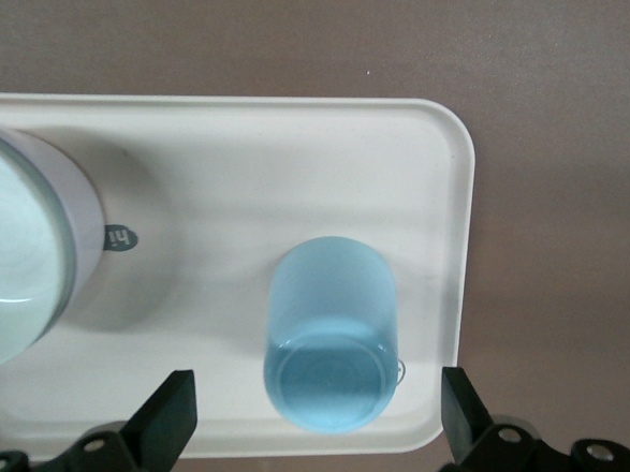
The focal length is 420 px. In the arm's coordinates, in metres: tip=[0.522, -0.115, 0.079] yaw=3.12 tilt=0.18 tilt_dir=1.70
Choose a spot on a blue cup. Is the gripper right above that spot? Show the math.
Blue cup: pixel (331, 334)
Where the gripper would land: (320, 376)
Gap right in the picture ~ 0.005 m
Gap up in the picture ~ 0.018 m
Picture right, in the arm's axes = (cos(yaw), sin(yaw)) = (cos(3.12), sin(3.12)) = (-1.000, 0.022)
Picture up, in the arm's axes = (-sin(yaw), cos(yaw)) = (-0.022, -1.000)
Move = gap right * picture right + gap up * picture up = 0.005 * (-1.000, 0.022) + 0.018 * (-0.022, -1.000) = (-0.005, -0.018) m
New position = tip + move = (0.522, -0.115) + (-0.005, -0.018) = (0.517, -0.133) m
Distance to move = sqrt((-0.005)**2 + (-0.018)**2) = 0.019 m
Lined up (within 0.02 m)? 0.019 < 0.02, so yes
